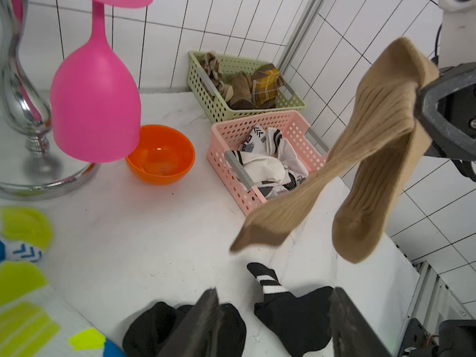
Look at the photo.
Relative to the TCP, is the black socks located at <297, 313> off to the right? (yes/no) yes
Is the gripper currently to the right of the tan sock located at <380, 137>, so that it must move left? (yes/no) no
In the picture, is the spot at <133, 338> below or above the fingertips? below
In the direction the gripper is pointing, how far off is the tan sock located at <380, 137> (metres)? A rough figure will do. approximately 0.06 m
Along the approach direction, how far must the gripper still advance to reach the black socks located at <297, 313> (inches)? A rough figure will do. approximately 7 in
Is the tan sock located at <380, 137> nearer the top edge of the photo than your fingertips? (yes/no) yes
